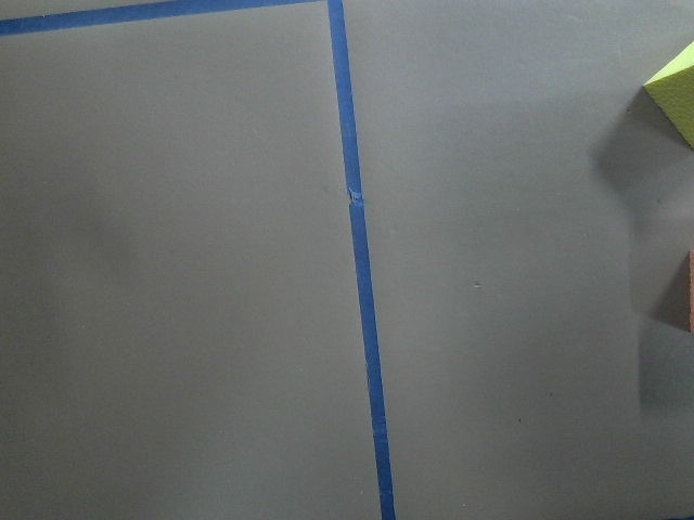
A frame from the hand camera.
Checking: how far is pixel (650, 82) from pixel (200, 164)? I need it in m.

Approximately 0.301m.

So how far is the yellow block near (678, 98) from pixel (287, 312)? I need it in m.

Estimated: 0.287m.

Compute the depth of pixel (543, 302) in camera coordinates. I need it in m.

It's about 0.350m away.

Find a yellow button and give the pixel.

This image doesn't seem to have a yellow button in it.

